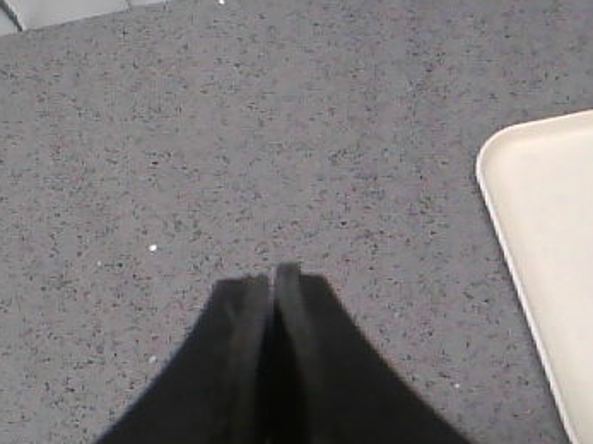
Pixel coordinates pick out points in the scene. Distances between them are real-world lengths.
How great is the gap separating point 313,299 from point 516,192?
43.0cm

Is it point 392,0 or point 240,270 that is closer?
point 240,270

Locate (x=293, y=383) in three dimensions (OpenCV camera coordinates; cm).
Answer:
(0.0, 1.8, 9.8)

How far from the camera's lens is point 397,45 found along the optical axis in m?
0.598

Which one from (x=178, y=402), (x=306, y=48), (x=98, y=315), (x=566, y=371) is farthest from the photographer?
(x=306, y=48)

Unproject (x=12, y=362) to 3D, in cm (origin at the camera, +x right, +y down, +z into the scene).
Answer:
(-16.9, 8.3, 50.6)

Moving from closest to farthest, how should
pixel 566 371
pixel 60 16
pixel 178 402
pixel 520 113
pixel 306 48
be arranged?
pixel 178 402
pixel 566 371
pixel 520 113
pixel 306 48
pixel 60 16

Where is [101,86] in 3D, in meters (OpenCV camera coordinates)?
(-0.146, -0.101, 0.615)

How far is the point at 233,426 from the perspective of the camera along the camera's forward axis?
8.1 cm

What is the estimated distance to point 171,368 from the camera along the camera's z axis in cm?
9.4

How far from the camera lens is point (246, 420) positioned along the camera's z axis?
8.7 cm

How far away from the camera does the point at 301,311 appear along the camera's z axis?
0.108 m

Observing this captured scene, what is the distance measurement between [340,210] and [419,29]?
0.533ft

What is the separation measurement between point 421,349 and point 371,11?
269 mm

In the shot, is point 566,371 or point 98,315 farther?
point 98,315

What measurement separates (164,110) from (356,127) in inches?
5.50

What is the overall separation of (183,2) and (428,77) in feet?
0.686

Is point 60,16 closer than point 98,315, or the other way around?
point 98,315

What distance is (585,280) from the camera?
484 millimetres

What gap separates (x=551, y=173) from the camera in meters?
0.522

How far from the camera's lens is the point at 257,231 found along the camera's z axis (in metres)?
0.532

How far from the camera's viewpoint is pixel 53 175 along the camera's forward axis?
22.71 inches

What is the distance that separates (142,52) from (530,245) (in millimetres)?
319
